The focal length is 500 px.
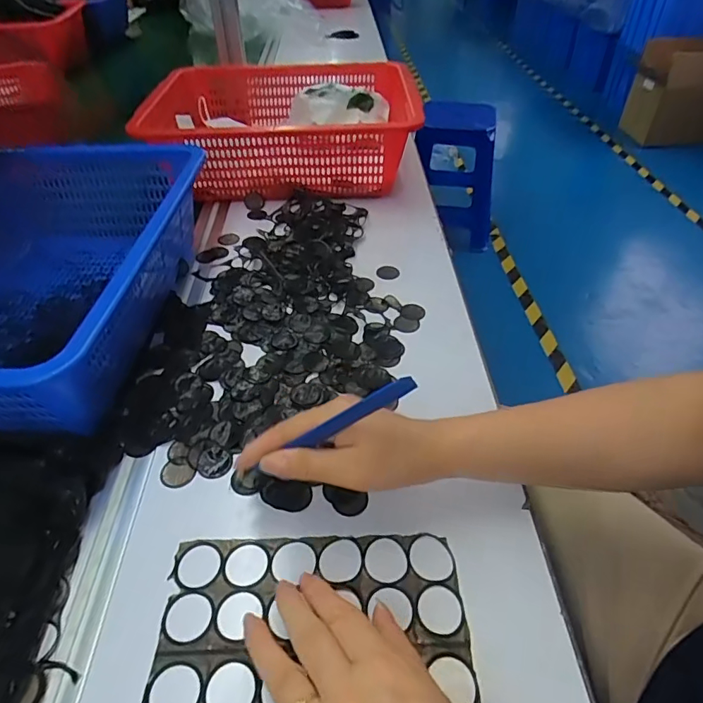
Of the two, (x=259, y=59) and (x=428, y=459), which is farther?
(x=259, y=59)

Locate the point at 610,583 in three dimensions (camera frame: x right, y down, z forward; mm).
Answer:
(232, 207, 445)

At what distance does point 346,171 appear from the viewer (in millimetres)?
696

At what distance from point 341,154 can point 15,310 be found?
1.440ft

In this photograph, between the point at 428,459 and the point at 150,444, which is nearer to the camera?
the point at 428,459

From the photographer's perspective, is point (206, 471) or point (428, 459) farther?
point (206, 471)

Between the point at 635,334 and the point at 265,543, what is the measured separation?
1.586 m

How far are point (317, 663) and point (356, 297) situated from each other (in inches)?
14.77

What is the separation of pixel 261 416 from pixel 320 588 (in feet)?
0.560

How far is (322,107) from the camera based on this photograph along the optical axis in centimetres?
79.1

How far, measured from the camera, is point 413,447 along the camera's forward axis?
0.322 metres

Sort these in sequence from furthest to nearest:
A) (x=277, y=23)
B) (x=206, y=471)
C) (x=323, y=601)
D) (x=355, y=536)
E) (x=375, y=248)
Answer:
(x=277, y=23)
(x=375, y=248)
(x=206, y=471)
(x=355, y=536)
(x=323, y=601)

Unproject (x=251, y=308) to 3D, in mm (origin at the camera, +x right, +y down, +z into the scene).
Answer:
(-110, -48, 551)

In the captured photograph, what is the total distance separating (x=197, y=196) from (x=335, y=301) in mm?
308

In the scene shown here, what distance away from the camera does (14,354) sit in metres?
0.513

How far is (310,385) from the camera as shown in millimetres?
470

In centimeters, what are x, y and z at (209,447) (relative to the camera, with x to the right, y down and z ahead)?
(-11.9, 8.0, 41.5)

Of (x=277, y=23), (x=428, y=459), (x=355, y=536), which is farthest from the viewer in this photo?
(x=277, y=23)

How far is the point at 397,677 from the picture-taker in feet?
0.802

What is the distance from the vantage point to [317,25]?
1.374m

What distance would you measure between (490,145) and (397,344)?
1.549 m

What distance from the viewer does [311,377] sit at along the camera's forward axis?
1.569 ft

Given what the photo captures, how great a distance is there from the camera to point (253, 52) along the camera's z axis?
4.538 ft
